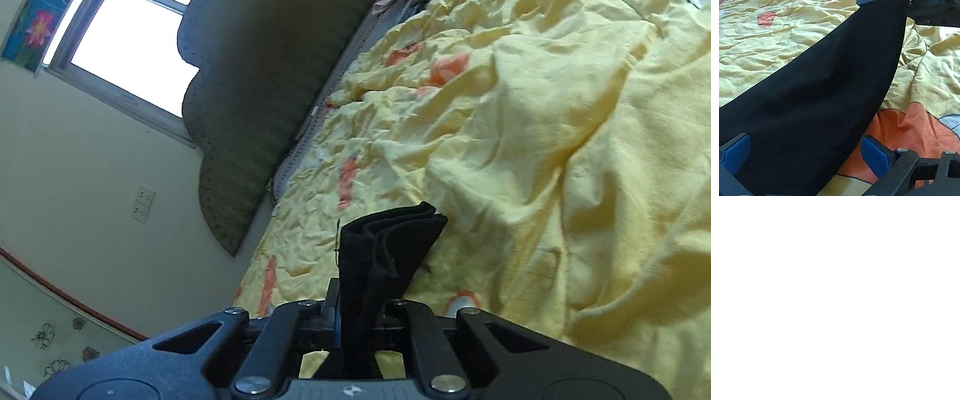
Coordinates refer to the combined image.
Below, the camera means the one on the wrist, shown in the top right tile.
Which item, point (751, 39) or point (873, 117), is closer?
point (873, 117)

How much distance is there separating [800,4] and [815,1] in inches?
1.75

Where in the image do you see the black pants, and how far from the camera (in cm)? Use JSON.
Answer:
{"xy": [811, 94], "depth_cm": 21.5}

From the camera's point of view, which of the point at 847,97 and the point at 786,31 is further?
the point at 786,31

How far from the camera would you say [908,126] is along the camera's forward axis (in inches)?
7.28

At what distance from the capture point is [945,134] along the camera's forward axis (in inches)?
7.26

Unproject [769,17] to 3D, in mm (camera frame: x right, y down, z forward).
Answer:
(-158, -183, 459)

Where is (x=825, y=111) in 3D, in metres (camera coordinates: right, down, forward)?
(-0.013, 0.012, 0.200)

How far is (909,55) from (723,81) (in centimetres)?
26.4

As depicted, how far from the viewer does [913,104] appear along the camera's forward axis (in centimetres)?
20.2

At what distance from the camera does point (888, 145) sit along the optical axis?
0.598ft

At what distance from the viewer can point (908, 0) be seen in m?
0.22

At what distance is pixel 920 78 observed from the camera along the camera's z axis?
0.806 feet

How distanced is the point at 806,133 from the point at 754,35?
11.72 inches

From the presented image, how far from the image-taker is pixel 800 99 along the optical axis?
0.21 m

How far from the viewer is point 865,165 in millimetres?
168

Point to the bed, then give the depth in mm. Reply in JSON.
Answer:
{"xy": [723, 53], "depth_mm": 355}

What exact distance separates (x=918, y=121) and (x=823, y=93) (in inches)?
3.71

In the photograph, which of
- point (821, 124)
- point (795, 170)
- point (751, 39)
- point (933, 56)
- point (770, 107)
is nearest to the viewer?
point (795, 170)
